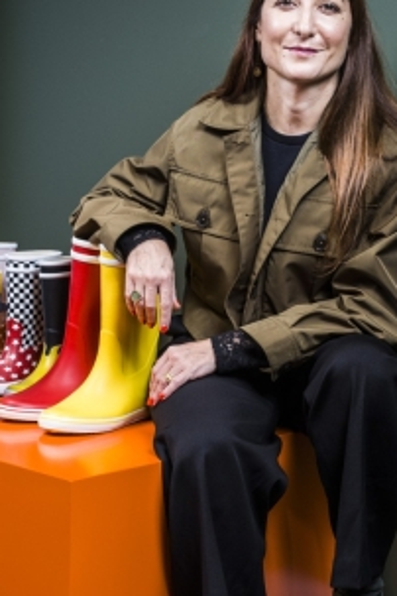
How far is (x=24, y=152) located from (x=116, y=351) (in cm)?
145

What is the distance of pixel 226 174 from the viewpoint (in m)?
2.49

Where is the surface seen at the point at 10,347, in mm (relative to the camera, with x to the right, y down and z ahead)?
(-375, 99, 2627)

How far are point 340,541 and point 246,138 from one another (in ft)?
2.68

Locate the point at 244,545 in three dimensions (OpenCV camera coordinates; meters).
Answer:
(0.08, 0.40, 2.12)

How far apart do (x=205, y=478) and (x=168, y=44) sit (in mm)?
1464

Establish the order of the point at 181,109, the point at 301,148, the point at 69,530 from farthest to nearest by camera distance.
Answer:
the point at 181,109, the point at 301,148, the point at 69,530

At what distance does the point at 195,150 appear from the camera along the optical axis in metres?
2.54

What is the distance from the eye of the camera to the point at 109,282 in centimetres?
239

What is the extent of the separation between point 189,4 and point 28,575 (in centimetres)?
158

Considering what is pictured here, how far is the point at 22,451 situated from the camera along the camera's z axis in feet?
7.33

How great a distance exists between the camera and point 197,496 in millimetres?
2102

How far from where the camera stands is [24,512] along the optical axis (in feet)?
7.00

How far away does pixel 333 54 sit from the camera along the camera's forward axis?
244 cm

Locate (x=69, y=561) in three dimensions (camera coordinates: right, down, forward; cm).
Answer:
(-20, 42, 206)

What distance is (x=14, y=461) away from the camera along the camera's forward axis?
7.11 feet

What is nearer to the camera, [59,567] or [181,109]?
[59,567]

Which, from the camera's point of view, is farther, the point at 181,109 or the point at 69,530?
the point at 181,109

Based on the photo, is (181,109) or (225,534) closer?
(225,534)

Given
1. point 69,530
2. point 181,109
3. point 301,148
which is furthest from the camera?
point 181,109

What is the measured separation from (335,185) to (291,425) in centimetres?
45

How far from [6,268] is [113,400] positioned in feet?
1.38

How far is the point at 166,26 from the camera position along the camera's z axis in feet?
10.6
